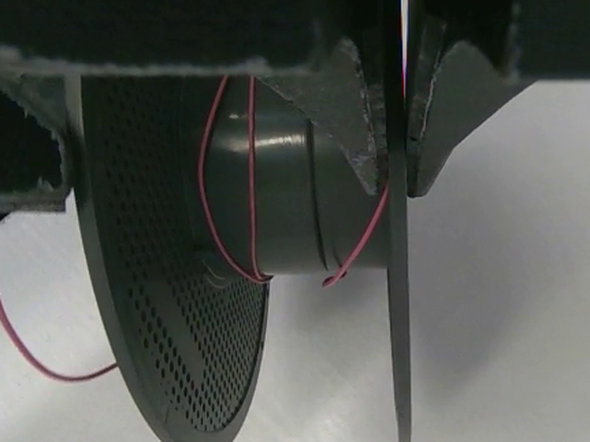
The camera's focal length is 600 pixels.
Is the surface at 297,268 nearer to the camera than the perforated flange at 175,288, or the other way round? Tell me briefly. The perforated flange at 175,288 is closest.
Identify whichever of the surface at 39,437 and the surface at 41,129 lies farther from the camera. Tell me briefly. It's the surface at 39,437.
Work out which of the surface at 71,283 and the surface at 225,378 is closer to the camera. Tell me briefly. That would be the surface at 225,378.
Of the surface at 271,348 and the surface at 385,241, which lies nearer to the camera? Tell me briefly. The surface at 385,241 is closer.
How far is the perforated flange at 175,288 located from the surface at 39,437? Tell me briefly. 0.204 m or so.
